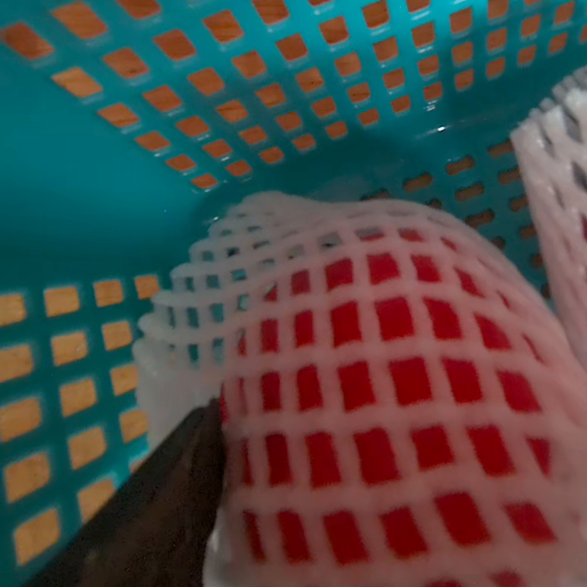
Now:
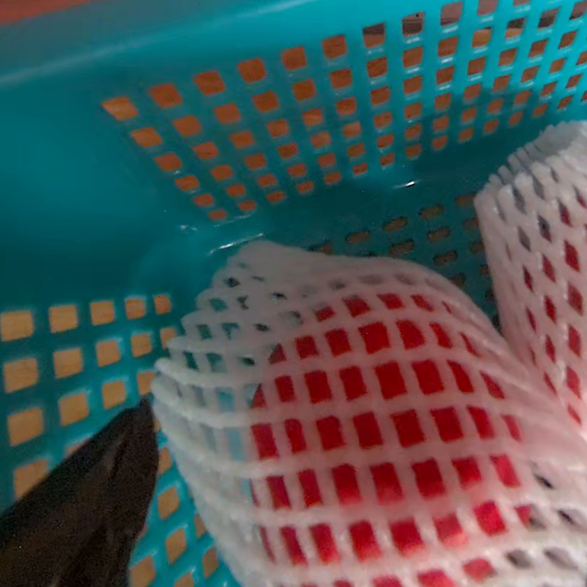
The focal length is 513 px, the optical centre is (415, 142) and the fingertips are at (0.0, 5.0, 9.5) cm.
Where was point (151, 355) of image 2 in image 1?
[130, 347]
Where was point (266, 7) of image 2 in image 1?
out of view
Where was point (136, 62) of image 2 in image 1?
out of view
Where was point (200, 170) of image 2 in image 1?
[164, 125]
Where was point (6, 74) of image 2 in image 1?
out of view
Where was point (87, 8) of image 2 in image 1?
out of view
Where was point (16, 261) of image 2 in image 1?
out of view
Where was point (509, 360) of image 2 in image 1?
[556, 347]
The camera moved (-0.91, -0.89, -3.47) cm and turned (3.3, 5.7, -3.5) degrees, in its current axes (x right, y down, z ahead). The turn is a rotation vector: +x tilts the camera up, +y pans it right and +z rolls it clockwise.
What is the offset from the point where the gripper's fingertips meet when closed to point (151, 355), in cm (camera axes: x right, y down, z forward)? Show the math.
Same point in image 1: (130, 347)
Lens distortion: small
Without the rotation = (130, 347) rotated by (-3.3, -5.7, 3.5) degrees = (36, 376)
Parallax in x = 36 − 151 = -115 px
Pixels from centre = 36 − 415 = -379 px
Depth = (focal length × move right − pixels from centre × move ahead) / parallax = (513 × (-0.91) − (-379) × (-3.47)) / (-115) = (-466.83 − 1315.13) / (-115) = -1781.96 / (-115) = 15.5 cm
Right of the camera ≈ -8.0 cm
Down from the camera ≈ 6.1 cm
Offset = (right, down, depth) − fingertips = (-8.0, 6.1, 15.5) − (0.0, 5.0, 9.5) = (-8.0, 1.1, 6.0) cm
Is that point where the fingertips would close? no
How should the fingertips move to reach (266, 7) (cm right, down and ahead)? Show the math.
Same point in image 1: out of view, so can't triangulate
Estimated depth ≈ 11.3 cm
Right of the camera ≈ -3.3 cm
Down from the camera ≈ -2.8 cm
Offset = (right, down, depth) − fingertips = (-3.3, -2.8, 11.3) − (0.0, 5.0, 9.5) = (-3.3, -7.8, 1.8) cm
Is that point where the fingertips would close? no
